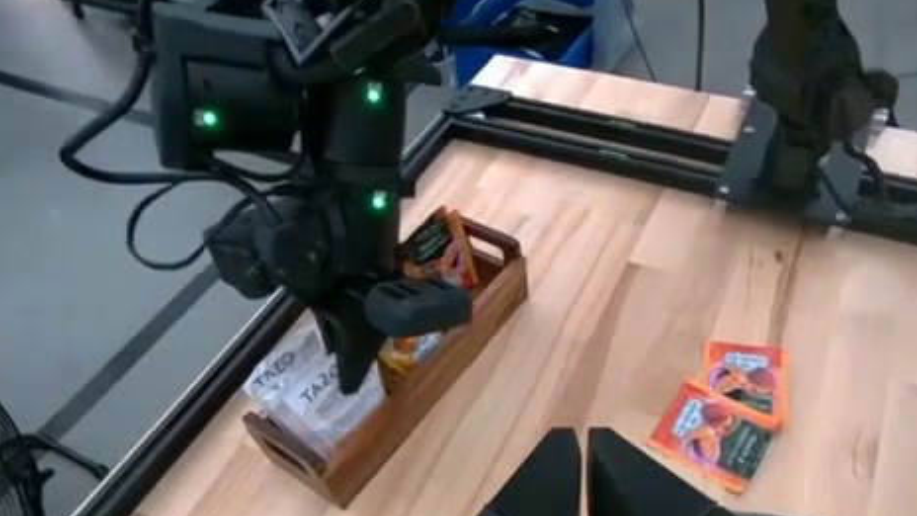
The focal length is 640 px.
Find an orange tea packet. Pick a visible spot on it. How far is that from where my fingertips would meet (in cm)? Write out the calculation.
Where the fingertips would meet: at (584, 461), depth ≈ 11.0 cm
Orange tea packet: at (710, 433), depth ≈ 47.1 cm
Forward = object depth - fingertip depth = 47.1 - 11.0 = 36.1 cm
Right of the fingertips ≈ 12.7 cm
Down from the fingertips ≈ 4.3 cm
Distance = sqrt(forward^2 + right^2 + down^2) = sqrt(36.1^2 + 12.7^2 + 4.3^2) = 38.5 cm
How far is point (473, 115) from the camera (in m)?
0.73
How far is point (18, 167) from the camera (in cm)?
226.7
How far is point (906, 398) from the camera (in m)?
0.49
